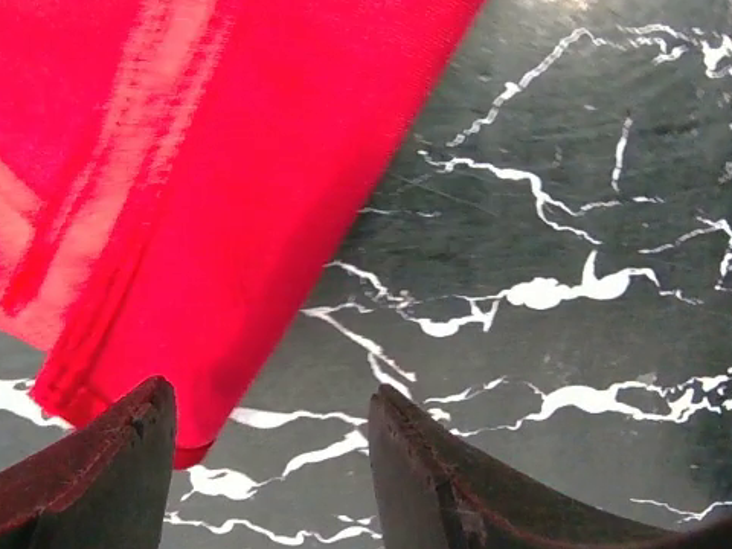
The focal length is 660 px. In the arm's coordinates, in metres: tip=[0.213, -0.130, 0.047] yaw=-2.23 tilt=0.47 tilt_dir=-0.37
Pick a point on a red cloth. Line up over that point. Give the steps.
Red cloth: pixel (55, 133)
Where the gripper would land: (287, 329)
Error right in the picture ≈ -0.060 m
Error up in the picture ≈ 0.050 m
Picture right, in the arm's axes = (cos(yaw), sin(yaw)) = (cos(-2.23), sin(-2.23)) = (-0.612, -0.790)
Picture up, in the arm's axes = (-sin(yaw), cos(yaw)) = (0.790, -0.612)
Move = error right × picture right + error up × picture up = -0.060 × (-0.612, -0.790) + 0.050 × (0.790, -0.612) = (0.076, 0.017) m
Goal = tip + move = (0.213, -0.130) + (0.076, 0.017) = (0.289, -0.113) m
Distance to move = √(0.076² + 0.017²) = 0.078 m
Lined up already (within 0.02 m)? 0.078 ≥ 0.02, so no
